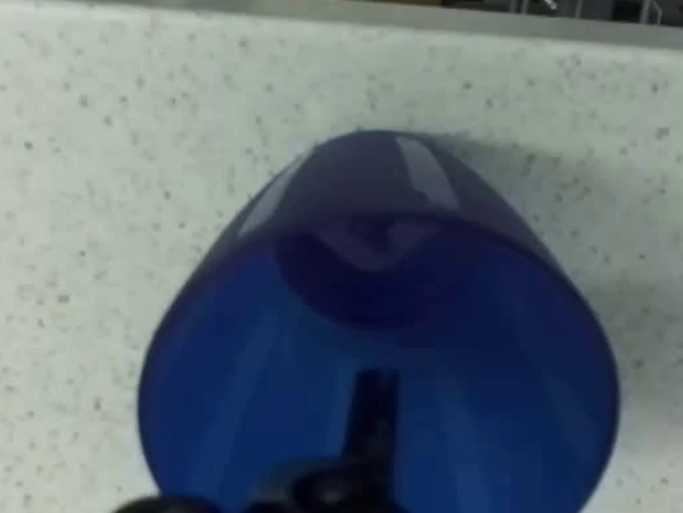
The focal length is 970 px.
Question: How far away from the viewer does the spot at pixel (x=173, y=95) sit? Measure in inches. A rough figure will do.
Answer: The camera is 8 in from the spot at pixel (x=173, y=95).

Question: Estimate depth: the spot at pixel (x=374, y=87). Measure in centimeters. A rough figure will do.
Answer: Approximately 21 cm.

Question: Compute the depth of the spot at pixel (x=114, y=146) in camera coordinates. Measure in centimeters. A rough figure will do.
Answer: The spot at pixel (x=114, y=146) sits about 22 cm away.

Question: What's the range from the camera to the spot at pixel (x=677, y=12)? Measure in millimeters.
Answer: Roughly 483 mm.

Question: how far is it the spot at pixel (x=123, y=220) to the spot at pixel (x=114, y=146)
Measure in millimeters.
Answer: Around 17 mm.

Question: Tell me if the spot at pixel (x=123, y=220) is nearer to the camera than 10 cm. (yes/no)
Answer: no

